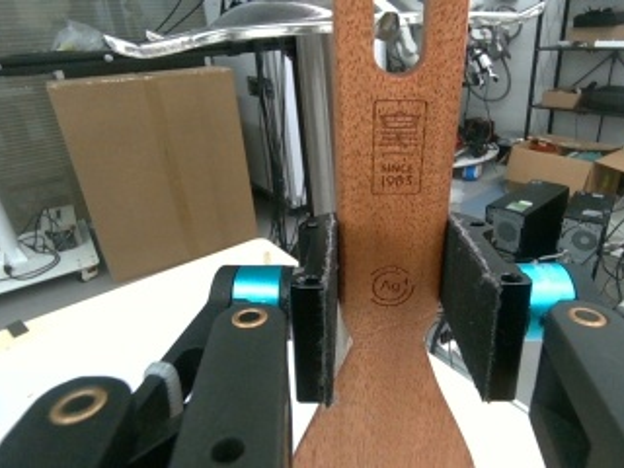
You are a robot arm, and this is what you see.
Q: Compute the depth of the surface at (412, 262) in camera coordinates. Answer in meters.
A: 0.09 metres
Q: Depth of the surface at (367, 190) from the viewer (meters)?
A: 0.09 metres
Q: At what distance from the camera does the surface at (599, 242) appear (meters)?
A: 1.46 metres
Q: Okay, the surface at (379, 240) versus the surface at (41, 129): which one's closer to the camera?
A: The surface at (379, 240)
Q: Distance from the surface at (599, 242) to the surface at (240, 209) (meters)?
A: 1.64 metres
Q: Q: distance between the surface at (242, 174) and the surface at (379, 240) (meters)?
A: 2.16 metres
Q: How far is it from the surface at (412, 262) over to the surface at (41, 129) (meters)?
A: 2.82 metres
